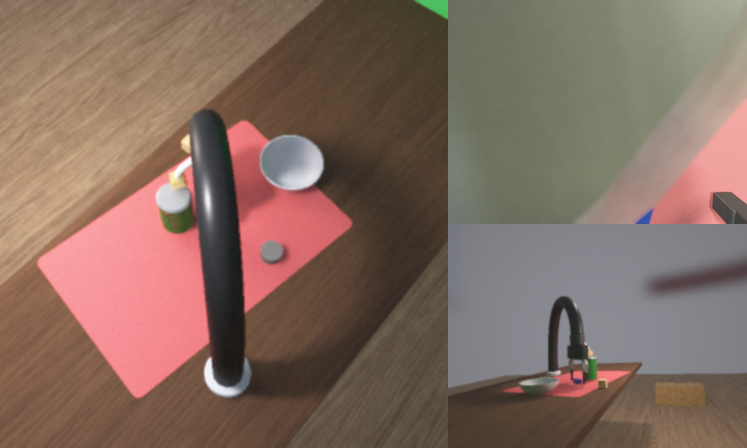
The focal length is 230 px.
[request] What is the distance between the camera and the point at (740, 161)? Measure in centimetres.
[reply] 12.4
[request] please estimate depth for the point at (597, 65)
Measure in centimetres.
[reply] 0.6
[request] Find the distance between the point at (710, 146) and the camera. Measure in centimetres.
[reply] 12.2
